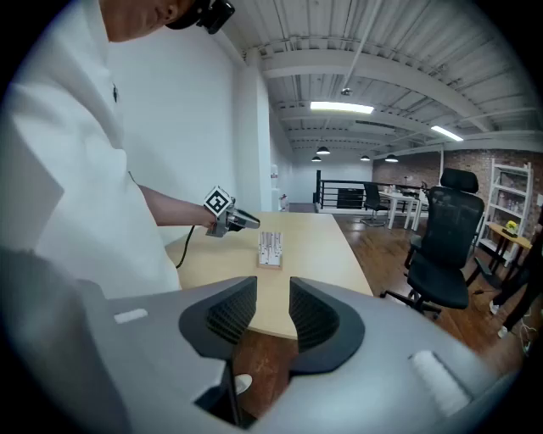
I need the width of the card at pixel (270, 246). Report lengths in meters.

approximately 0.088 m

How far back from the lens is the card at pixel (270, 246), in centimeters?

approximately 48.3 cm

